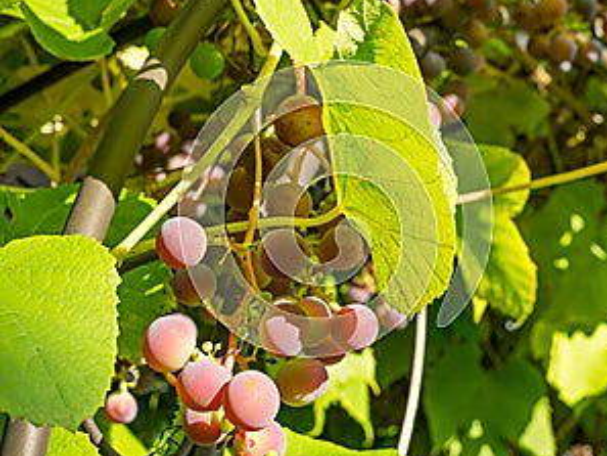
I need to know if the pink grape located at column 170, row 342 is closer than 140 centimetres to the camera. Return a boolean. True
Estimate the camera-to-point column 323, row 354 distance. About 61 centimetres
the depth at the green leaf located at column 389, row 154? About 58 centimetres
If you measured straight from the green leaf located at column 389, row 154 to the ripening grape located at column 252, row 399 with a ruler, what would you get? About 8 centimetres
